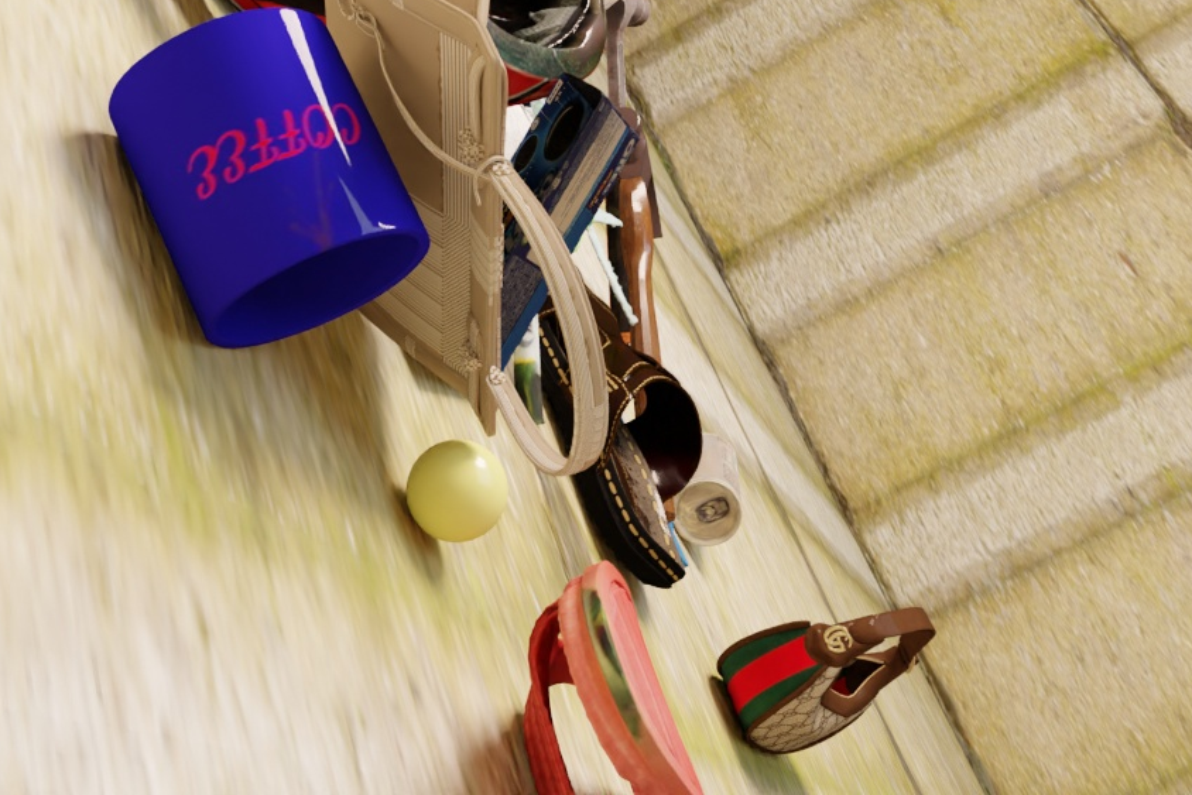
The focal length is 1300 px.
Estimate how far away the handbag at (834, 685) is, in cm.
85.1
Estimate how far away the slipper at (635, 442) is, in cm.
83.1
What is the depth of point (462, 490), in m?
0.49
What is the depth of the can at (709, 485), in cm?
103.5
